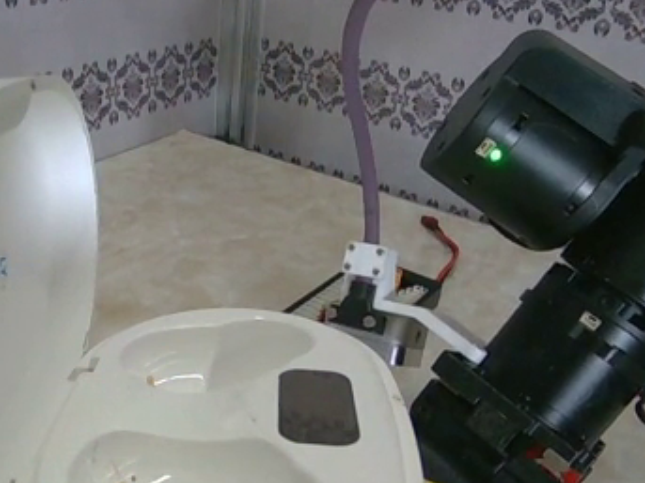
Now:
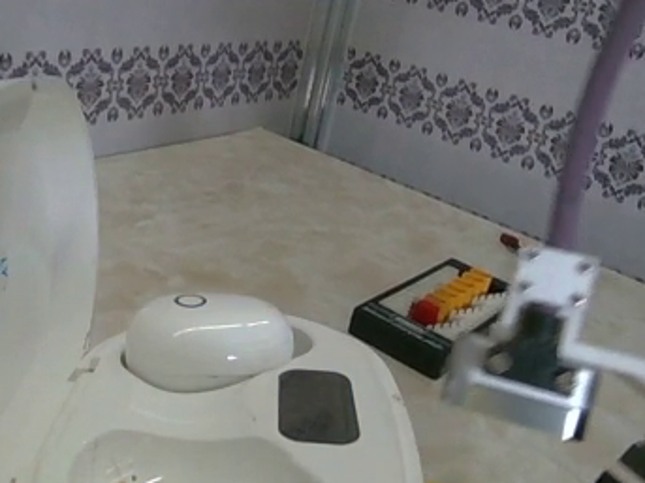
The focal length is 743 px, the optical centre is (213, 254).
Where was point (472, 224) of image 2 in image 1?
[394, 209]
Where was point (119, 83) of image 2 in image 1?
hidden
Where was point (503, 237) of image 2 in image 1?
[423, 219]
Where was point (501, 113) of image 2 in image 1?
[415, 90]
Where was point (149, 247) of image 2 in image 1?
hidden
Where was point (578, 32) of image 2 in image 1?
[477, 4]
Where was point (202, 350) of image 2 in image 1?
moved
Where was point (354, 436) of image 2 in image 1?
on the gripper
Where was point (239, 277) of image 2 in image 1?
[152, 304]
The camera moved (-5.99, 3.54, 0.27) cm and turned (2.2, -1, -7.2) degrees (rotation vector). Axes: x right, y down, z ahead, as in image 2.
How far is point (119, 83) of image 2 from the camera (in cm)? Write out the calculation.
Same point in image 1: hidden, so can't triangulate
Depth ≈ 69.9 cm
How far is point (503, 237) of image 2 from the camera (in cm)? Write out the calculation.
Same point in image 1: (423, 219)
Lens distortion: small
With the camera's turn undone = (423, 219) rotated by (-2.2, 1, 7.2) degrees = (438, 275)
Parallax in x = 438 − 503 = -65 px
Pixels from centre = 438 − 213 = 225 px
Depth = (focal length × move right − pixels from centre × move ahead) ÷ parallax = (743 × (-5.99) − 225 × 0.27) ÷ (-65) = (-4450.57 − 60.75) ÷ (-65) = -4511.32 ÷ (-65) = 69.4 cm
